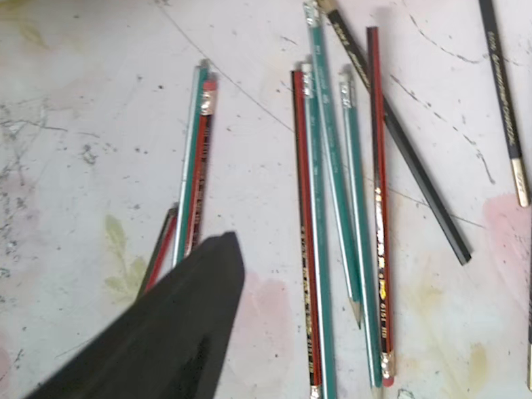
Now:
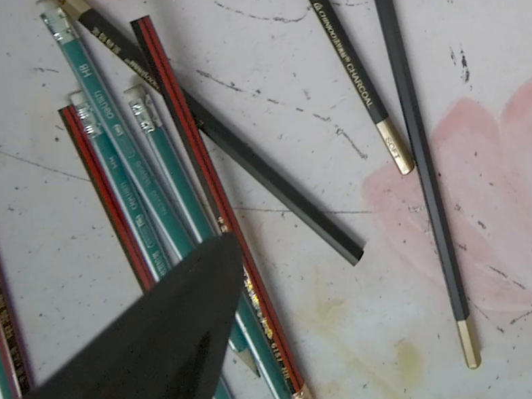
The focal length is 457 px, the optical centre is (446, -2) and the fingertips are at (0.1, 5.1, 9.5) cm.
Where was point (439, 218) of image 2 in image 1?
out of view
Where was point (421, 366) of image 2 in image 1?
[487, 374]
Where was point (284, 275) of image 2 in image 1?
[403, 253]
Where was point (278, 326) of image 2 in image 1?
[389, 291]
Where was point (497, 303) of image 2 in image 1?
out of view
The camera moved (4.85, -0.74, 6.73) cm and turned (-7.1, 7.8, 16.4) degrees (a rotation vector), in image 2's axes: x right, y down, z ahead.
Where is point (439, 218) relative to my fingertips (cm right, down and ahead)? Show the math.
Match in image 1: out of view, so can't triangulate
Estimated depth ≈ 19.7 cm
Right of the camera ≈ -0.3 cm
Down from the camera ≈ 8.9 cm
From the fingertips = (right, down, depth) − fingertips = (-0.3, 8.9, 19.7) − (0.1, 5.1, 9.5) = (-0.4, 3.8, 10.2) cm
Between the fingers? no
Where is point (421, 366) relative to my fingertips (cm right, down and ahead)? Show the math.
Match in image 1: (487, 374)
Lens distortion: small
Without the rotation = (487, 374) rotated by (7.1, -7.8, -16.4) degrees = (511, 268)
Parallax in y = 268 − 366 = -98 px
Pixels from centre = 268 − (-2) = 270 px
Depth = (focal length × move down − pixels from centre × move ahead) / parallax = (457 × (-0.74) − 270 × 6.73) / (-98) = (-338.18 − 1817.1) / (-98) = -2155.28 / (-98) = 22.0 cm
Right of the camera ≈ -1.2 cm
Down from the camera ≈ 16.6 cm
From the fingertips = (right, down, depth) − fingertips = (-1.2, 16.6, 22.0) − (0.1, 5.1, 9.5) = (-1.3, 11.5, 12.5) cm
Between the fingers? no
